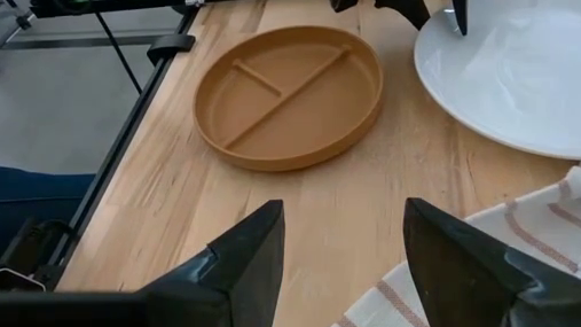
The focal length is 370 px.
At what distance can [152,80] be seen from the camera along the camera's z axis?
43.8 cm

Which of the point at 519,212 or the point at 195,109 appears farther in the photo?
the point at 195,109

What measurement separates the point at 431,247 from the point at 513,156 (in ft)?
0.78

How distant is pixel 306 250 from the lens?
267 millimetres

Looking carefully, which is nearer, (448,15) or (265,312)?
(265,312)

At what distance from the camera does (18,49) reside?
7.204 ft

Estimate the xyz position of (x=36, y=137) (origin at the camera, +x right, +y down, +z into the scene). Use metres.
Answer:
(-1.089, -0.114, 1.645)

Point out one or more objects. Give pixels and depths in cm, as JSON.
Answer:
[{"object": "tan plate", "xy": [290, 94], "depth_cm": 35.9}, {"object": "held white plate", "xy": [564, 67], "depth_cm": 31.5}]

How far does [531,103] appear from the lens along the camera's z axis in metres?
0.30

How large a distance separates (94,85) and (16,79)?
52.6 cm

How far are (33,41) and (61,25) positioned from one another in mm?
178

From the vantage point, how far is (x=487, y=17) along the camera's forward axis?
0.36 metres

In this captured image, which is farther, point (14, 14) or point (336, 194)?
point (14, 14)

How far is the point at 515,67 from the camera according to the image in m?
0.33

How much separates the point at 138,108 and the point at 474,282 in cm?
40.7

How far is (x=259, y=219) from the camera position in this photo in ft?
0.29

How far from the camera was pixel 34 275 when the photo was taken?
0.28 metres

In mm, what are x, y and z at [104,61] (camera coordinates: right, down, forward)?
(-935, -517, 1915)
